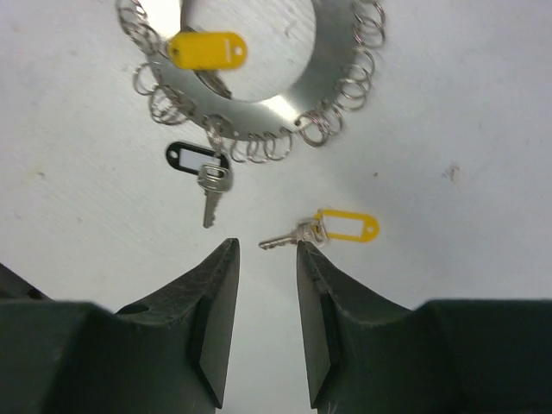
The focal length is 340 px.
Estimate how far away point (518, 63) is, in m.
0.206
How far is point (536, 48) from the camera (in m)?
0.202
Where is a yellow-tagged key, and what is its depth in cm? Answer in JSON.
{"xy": [208, 51], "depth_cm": 21.7}
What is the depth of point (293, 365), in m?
0.307
